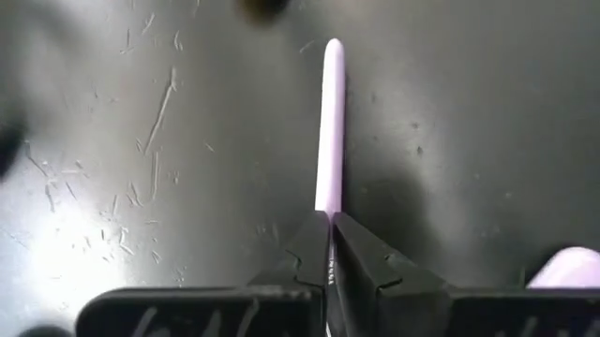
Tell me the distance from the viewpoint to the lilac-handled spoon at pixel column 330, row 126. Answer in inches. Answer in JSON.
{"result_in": 4.9}
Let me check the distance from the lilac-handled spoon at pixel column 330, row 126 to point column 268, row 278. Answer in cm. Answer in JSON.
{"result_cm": 7.8}
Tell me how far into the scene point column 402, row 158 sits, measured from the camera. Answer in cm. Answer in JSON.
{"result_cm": 12.2}
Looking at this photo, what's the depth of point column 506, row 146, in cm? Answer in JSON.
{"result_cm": 11.3}
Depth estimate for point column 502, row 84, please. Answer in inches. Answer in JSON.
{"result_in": 4.5}
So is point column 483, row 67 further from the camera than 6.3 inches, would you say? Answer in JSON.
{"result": false}
